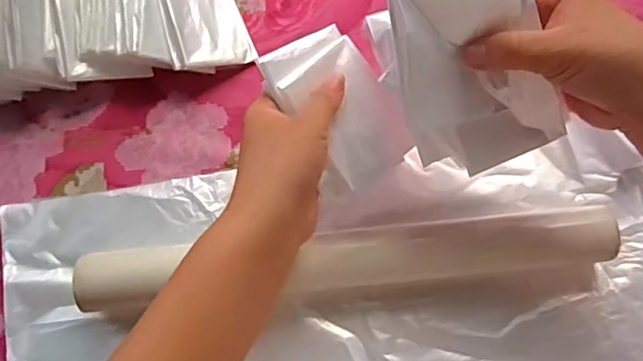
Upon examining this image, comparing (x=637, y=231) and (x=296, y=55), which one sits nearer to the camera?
(x=296, y=55)

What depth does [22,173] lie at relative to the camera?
40.9 centimetres

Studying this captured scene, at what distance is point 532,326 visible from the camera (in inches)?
14.69

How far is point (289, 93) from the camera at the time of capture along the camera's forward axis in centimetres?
32.3

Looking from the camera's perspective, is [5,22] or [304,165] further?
[5,22]

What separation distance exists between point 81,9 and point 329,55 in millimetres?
204

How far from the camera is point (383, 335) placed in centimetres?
37.5

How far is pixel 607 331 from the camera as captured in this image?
373 millimetres

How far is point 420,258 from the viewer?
0.358 metres

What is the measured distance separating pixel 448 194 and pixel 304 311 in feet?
0.443

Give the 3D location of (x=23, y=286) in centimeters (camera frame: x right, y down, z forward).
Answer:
(-20.6, 7.3, 37.2)

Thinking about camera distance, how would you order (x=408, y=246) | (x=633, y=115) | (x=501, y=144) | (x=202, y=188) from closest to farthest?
(x=633, y=115) < (x=501, y=144) < (x=408, y=246) < (x=202, y=188)

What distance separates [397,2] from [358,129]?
0.297ft

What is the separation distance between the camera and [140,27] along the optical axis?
40.6cm

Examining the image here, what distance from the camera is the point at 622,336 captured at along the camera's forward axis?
372 mm

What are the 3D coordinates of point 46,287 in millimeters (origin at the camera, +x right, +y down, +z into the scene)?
(-192, 75, 376)

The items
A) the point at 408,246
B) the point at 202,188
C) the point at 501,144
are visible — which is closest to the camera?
the point at 501,144

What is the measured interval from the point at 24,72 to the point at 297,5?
21.7 centimetres

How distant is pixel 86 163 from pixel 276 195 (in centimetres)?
20.2

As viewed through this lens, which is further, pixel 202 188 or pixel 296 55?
pixel 202 188

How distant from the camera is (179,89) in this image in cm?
42.8

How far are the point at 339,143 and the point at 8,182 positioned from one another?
0.849 ft

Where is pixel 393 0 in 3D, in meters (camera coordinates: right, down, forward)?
(0.038, -0.094, 0.279)
